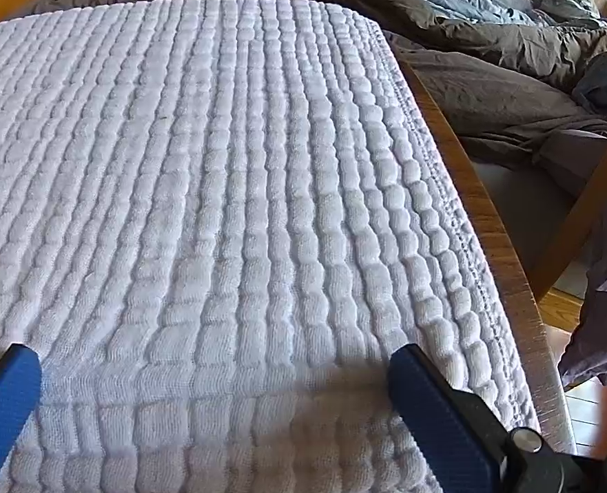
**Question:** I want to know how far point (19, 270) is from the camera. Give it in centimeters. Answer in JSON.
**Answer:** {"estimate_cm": 11.6}

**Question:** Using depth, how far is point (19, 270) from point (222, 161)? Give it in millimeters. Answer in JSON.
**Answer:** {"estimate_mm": 84}

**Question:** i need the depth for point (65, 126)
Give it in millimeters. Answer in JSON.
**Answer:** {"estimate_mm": 155}

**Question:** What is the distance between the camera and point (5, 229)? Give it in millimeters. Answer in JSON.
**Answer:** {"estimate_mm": 123}

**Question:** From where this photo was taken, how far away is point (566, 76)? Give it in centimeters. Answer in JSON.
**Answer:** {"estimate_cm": 101.3}

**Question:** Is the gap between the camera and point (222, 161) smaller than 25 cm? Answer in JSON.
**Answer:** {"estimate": true}

